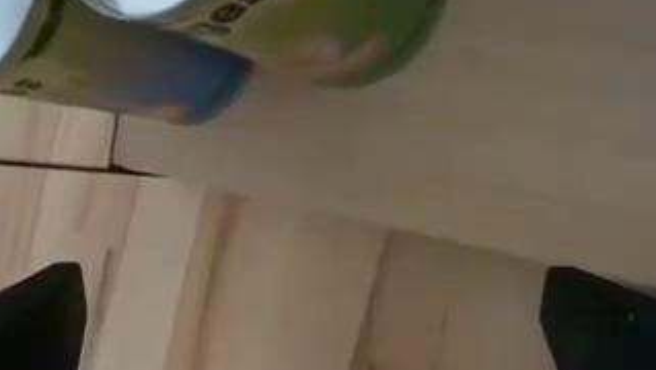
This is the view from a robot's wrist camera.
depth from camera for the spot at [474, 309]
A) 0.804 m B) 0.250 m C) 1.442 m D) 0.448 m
B) 0.250 m
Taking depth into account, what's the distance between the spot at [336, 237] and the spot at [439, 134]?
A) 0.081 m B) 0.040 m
A) 0.081 m
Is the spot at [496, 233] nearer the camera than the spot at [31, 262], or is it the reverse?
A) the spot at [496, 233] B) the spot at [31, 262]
A) the spot at [496, 233]
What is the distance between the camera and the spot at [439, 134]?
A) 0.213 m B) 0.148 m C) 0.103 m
A) 0.213 m
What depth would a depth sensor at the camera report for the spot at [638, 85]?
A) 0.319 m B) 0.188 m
B) 0.188 m
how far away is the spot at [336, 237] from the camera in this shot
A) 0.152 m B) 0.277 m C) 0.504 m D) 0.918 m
B) 0.277 m
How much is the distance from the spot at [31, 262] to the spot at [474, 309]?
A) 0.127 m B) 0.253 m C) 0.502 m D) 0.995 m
B) 0.253 m
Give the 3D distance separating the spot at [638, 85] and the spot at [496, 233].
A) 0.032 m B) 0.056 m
B) 0.056 m
